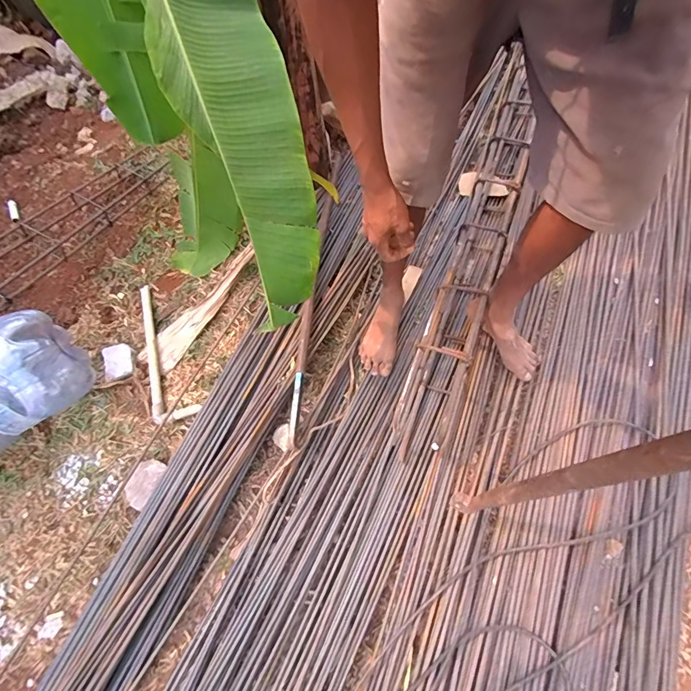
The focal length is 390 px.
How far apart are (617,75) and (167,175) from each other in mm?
1261

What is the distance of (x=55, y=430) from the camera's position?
0.959 m

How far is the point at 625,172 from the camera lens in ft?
1.661

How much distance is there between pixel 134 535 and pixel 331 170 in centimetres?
102.6

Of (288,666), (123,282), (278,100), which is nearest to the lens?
(278,100)

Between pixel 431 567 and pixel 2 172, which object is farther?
pixel 2 172

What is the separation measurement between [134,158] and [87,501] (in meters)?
1.111

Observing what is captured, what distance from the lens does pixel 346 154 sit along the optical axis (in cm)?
117.6

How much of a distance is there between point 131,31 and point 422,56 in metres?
0.591

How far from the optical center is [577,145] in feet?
1.723

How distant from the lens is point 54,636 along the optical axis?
78.6cm

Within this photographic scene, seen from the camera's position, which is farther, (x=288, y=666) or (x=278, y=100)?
(x=288, y=666)

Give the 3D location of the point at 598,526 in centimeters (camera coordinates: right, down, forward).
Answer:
(51.4, 36.7, 78.7)

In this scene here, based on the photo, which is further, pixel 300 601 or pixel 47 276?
pixel 47 276

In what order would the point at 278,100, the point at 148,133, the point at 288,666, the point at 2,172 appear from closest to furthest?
the point at 278,100 → the point at 288,666 → the point at 148,133 → the point at 2,172

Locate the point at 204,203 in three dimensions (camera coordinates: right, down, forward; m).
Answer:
(-0.374, -0.376, 1.028)

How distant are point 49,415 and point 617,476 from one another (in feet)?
3.787

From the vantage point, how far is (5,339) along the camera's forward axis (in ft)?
2.665

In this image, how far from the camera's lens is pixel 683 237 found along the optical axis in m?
1.141

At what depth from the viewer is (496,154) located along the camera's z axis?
1257 millimetres

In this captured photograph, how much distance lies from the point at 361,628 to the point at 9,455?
904 mm

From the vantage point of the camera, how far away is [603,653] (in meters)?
0.699

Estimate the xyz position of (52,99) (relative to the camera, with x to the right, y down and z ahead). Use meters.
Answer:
(-1.108, -0.933, 1.469)
